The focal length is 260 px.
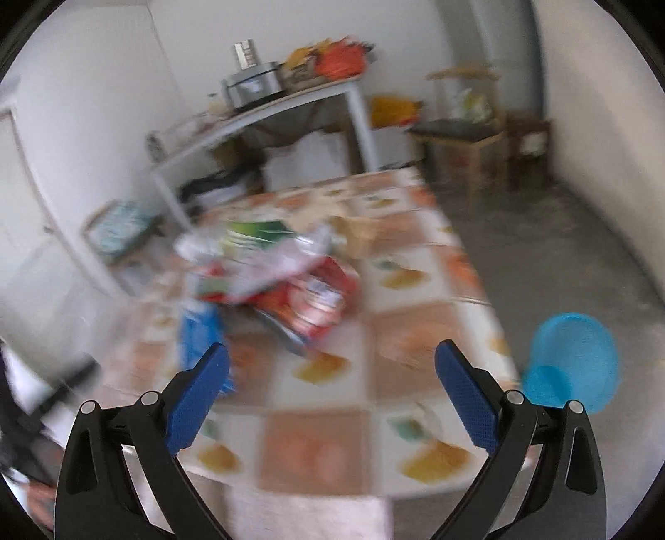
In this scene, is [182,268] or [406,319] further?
[182,268]

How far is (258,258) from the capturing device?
23.8 centimetres

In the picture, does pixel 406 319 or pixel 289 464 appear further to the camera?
pixel 406 319

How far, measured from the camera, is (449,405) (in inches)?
6.63

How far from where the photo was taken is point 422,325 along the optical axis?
0.24 m

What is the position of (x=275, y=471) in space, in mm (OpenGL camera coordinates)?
(-45, -165, -164)

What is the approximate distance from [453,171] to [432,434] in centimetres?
157.0

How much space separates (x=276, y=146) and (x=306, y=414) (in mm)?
1883

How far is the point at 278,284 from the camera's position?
0.798ft

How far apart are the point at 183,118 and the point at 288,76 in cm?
175.3

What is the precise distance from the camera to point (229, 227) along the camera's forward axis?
30.4 centimetres

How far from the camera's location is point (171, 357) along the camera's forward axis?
30.8 cm

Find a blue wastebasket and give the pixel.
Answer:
[570,361]

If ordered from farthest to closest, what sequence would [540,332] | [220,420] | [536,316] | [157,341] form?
1. [536,316]
2. [540,332]
3. [157,341]
4. [220,420]

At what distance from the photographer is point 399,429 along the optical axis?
16.8 centimetres

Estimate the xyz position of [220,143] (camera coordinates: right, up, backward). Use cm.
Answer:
(-84.8, 102.3, -167.0)

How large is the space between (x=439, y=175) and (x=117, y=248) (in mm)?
2089

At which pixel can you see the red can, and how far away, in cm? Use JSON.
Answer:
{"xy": [315, 307], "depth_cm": 23.1}

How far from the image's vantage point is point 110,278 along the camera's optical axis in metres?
1.25
